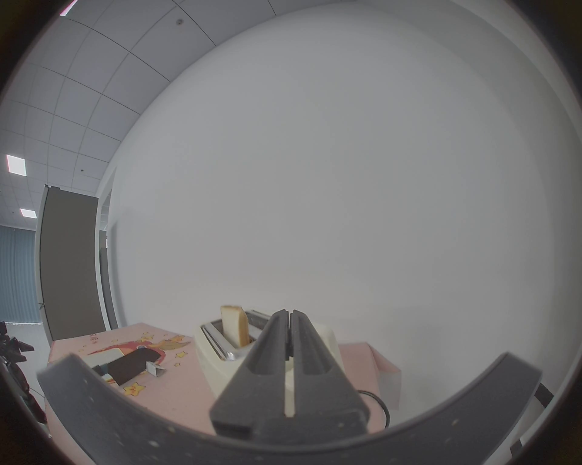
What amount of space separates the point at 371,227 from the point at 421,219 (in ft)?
0.370

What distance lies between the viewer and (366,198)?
1.049 ft

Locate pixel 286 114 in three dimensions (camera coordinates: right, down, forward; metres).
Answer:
(-0.012, -0.355, 0.409)

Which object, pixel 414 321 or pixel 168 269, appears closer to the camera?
pixel 414 321

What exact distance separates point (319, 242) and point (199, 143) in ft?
1.961

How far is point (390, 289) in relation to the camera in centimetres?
29.3

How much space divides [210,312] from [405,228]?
0.612 meters

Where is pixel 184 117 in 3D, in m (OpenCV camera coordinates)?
(-0.543, -0.581, 0.593)

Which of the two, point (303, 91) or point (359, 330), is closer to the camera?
point (359, 330)

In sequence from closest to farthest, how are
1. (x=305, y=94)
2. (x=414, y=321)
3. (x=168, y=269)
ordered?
(x=414, y=321) < (x=305, y=94) < (x=168, y=269)

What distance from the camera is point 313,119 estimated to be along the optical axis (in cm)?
37.8

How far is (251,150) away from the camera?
0.441m

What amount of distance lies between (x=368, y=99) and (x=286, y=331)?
0.529 m

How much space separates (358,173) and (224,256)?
0.429 meters

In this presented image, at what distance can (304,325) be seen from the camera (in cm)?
7.2

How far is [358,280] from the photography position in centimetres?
32.0

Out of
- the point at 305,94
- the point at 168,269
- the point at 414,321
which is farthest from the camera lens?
the point at 168,269

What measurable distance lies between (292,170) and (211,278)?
1.362 feet

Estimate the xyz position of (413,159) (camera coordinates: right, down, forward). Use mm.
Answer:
(278, -163, 280)

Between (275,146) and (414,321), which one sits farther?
(275,146)

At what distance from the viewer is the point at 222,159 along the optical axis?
0.478 m

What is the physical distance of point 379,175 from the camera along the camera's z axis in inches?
12.21

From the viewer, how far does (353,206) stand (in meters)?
0.329
